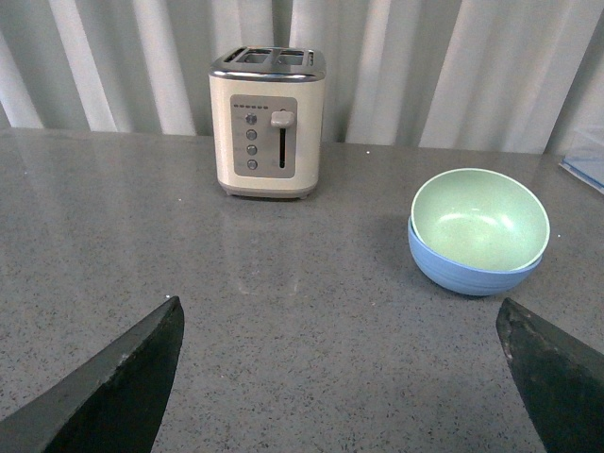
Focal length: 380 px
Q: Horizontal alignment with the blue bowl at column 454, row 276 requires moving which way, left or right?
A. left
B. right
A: B. right
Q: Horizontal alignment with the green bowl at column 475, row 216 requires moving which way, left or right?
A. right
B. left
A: A. right
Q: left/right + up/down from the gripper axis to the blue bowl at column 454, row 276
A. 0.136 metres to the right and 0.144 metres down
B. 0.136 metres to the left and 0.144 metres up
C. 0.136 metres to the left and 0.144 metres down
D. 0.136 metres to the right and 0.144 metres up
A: A. 0.136 metres to the right and 0.144 metres down
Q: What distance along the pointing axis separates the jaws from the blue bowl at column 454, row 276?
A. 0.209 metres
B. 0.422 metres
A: A. 0.209 metres
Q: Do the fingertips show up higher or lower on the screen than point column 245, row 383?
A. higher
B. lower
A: A. higher
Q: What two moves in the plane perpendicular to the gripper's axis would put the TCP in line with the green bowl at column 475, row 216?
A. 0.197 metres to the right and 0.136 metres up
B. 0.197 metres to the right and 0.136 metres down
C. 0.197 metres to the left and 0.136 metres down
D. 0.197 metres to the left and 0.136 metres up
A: B. 0.197 metres to the right and 0.136 metres down
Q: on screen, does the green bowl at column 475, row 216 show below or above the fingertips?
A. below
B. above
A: B. above
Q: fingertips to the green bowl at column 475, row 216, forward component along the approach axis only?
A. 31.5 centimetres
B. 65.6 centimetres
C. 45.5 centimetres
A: A. 31.5 centimetres
